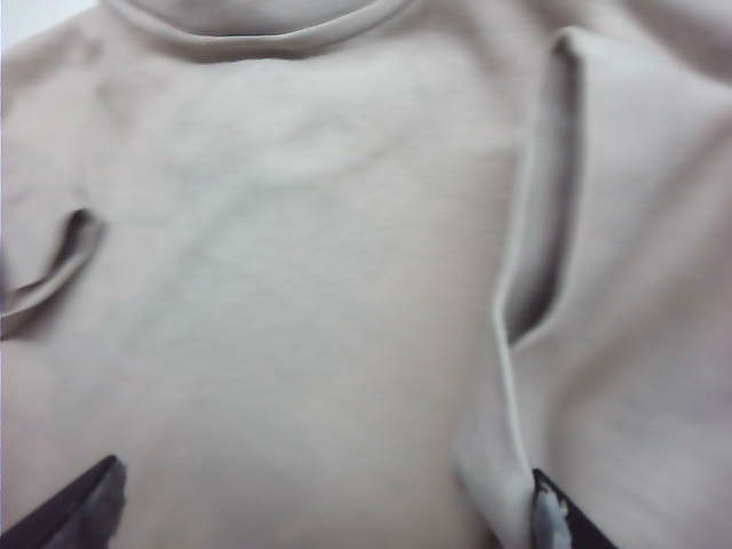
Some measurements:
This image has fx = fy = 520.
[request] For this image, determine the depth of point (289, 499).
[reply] Approximately 18.3 centimetres.
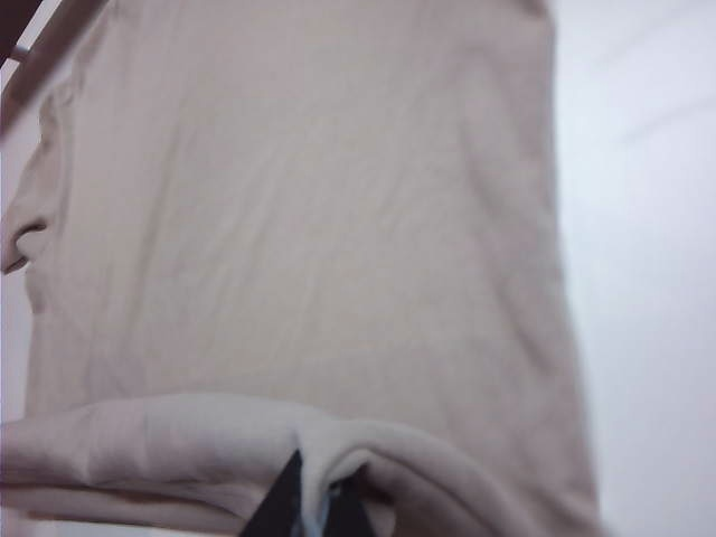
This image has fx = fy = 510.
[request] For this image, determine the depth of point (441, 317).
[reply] Approximately 19.5 centimetres.
